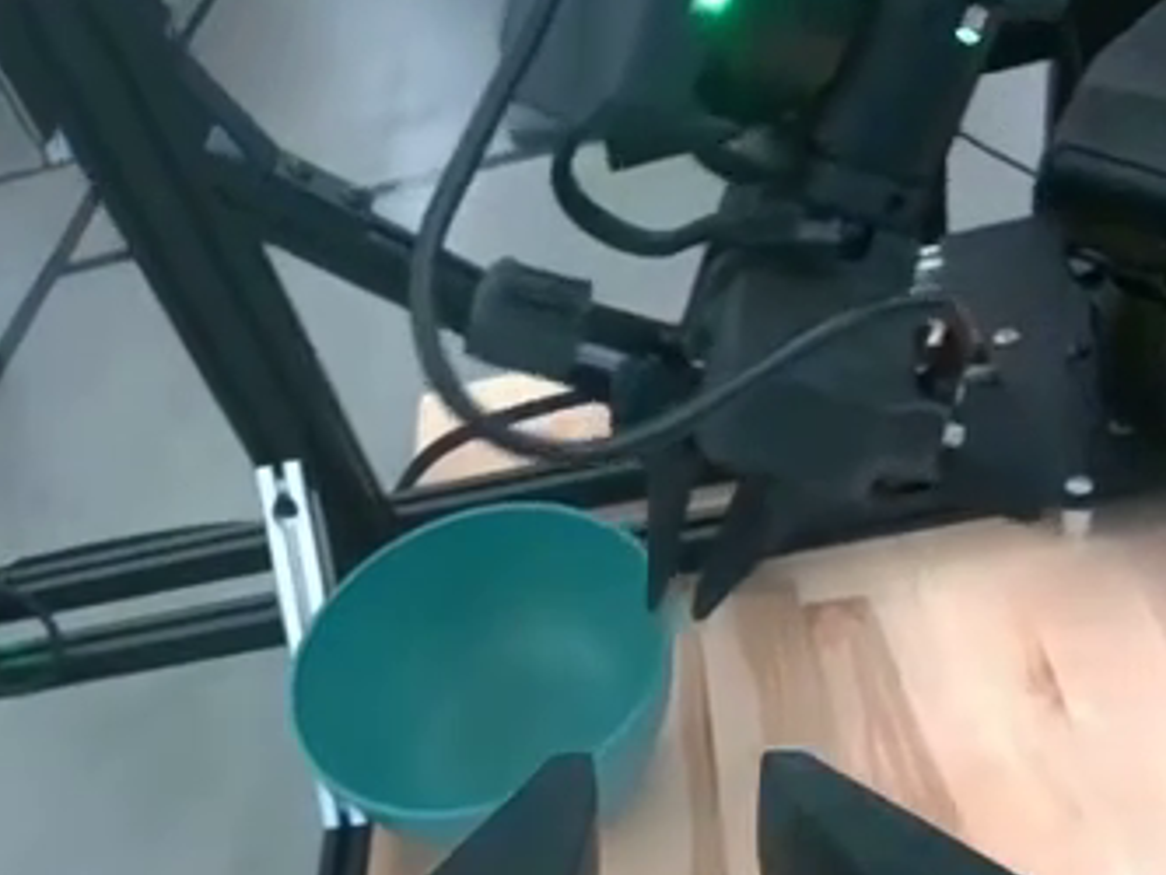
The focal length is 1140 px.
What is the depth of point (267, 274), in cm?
41.6
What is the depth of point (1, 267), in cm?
295.9
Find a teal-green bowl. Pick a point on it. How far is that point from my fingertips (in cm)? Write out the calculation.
Where the fingertips would meet: at (677, 790), depth: about 10.9 cm
Teal-green bowl: at (481, 663), depth: about 46.1 cm
Ahead = object depth - fingertip depth = 46.1 - 10.9 = 35.2 cm
Right of the fingertips: about -4.5 cm
Down from the fingertips: about 0.8 cm
Total distance = sqrt(ahead^2 + right^2 + down^2) = sqrt(35.2^2 + (-4.5)^2 + 0.8^2) = 35.5 cm
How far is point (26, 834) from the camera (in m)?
1.628
